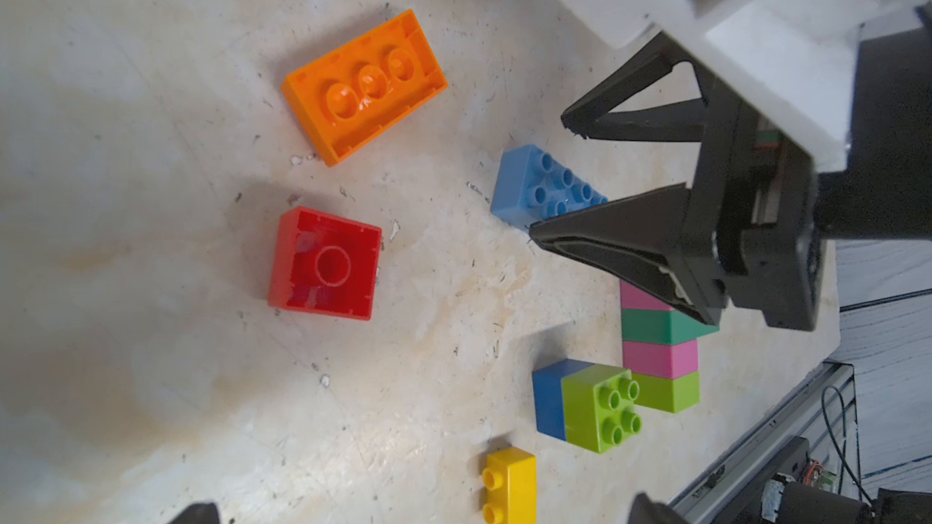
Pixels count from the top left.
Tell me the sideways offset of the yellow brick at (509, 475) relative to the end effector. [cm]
Right by 4 cm
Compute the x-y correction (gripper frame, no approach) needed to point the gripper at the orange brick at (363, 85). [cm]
Left by 2 cm / up by 7 cm
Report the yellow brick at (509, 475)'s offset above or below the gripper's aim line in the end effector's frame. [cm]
Down by 8 cm
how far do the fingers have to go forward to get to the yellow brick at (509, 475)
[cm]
Roughly 8 cm
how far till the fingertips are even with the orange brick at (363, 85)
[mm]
Roughly 116 mm
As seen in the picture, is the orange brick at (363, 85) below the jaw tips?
No
